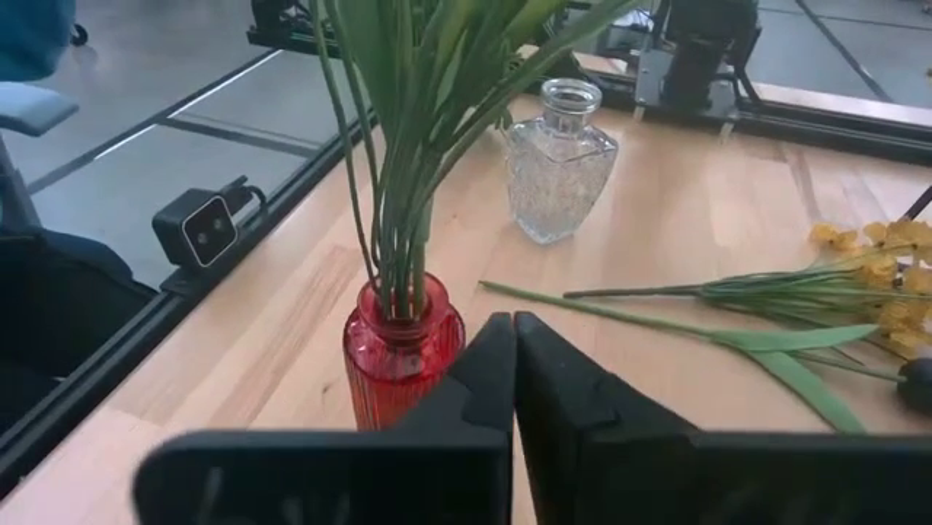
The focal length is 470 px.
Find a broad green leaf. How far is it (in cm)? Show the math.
Location: (755, 341)
Edges: (715, 342), (865, 336)
Apparent span = sqrt((865 - 715)^2 + (342 - 336)^2) = 150 px
Real span: about 10.4 cm
Depth = focal length * real span / apparent span = 470 * 10.4 / 150 = 32.6 cm
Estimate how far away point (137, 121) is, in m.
2.127
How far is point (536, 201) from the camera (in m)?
0.382
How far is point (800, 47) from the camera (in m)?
3.172
